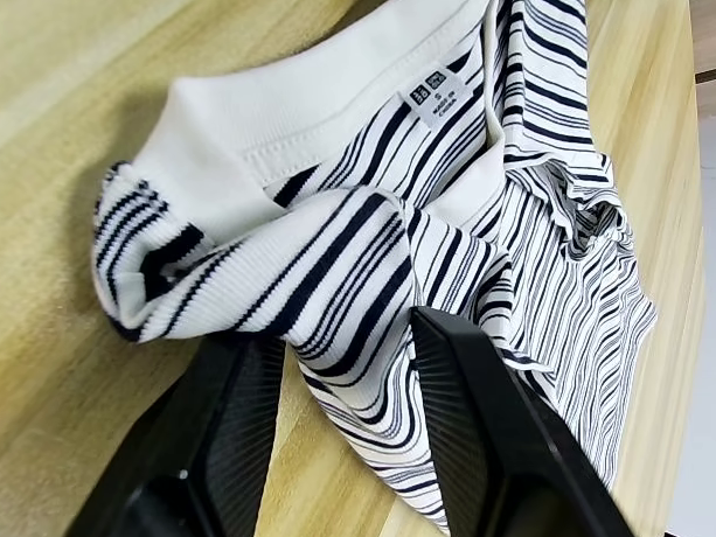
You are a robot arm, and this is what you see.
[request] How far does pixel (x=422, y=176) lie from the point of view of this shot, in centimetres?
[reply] 12.4 centimetres
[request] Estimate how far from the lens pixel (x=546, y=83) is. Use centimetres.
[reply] 17.4 centimetres
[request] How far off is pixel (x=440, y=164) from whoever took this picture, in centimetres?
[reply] 13.0 centimetres
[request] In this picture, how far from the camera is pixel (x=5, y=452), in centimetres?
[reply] 6.1 centimetres
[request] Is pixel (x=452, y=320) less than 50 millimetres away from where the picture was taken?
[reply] no
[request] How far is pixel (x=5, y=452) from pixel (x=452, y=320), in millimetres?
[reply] 93 millimetres
